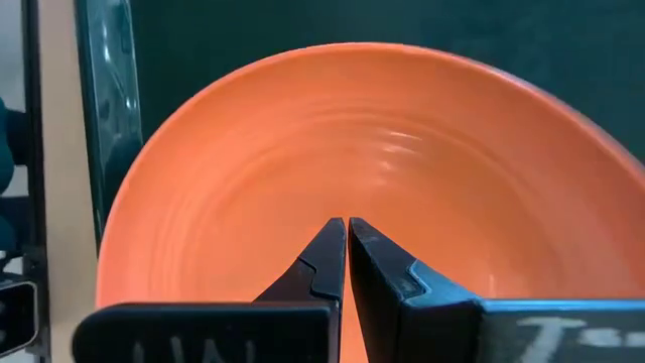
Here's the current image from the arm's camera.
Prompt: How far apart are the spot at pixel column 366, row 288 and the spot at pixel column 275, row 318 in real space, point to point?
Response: That's roughly 5 cm.

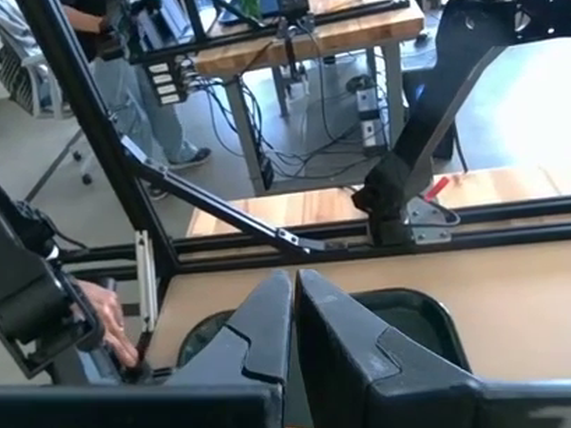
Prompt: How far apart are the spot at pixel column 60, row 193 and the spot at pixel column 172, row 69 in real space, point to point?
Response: That's roughly 143 cm.

